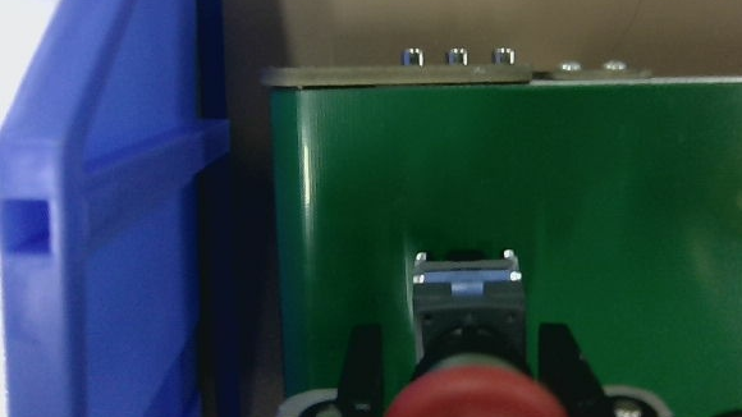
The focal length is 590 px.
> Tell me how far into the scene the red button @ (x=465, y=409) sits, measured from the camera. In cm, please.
roughly 11.0 cm
